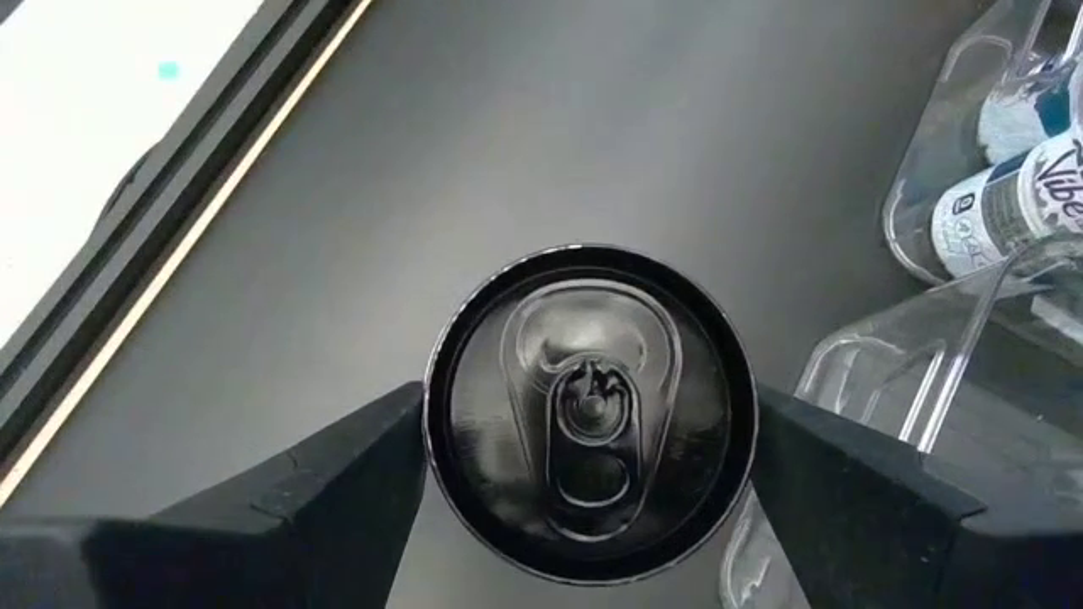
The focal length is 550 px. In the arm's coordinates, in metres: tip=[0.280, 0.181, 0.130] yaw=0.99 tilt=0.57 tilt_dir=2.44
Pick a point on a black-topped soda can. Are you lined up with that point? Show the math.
Black-topped soda can: at (589, 403)
Spot straight below the gripper: (596, 405)
Gap right in the picture ≈ -0.004 m
Gap up in the picture ≈ -0.001 m
Picture right, in the arm's axes = (cos(yaw), sin(yaw)) = (cos(0.99), sin(0.99)) = (0.549, 0.836)
Picture up, in the arm's axes = (-sin(yaw), cos(yaw)) = (-0.836, 0.549)
Move = gap right * picture right + gap up * picture up = -0.004 * (0.549, 0.836) + (-0.001) * (-0.836, 0.549) = (-0.001, -0.004) m
Goal = tip + move = (0.280, 0.181) + (-0.001, -0.004) = (0.279, 0.177) m
Distance to move = sqrt((-0.001)^2 + (-0.004)^2) = 0.004 m
Lined up (within 0.02 m)? 0.004 < 0.02, so yes
